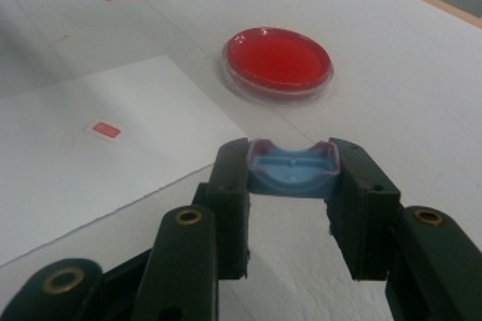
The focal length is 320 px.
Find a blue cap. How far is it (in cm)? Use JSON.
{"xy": [290, 170], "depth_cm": 8.0}
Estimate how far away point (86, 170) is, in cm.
15.8
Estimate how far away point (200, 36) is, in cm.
25.9
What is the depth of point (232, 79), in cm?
21.6
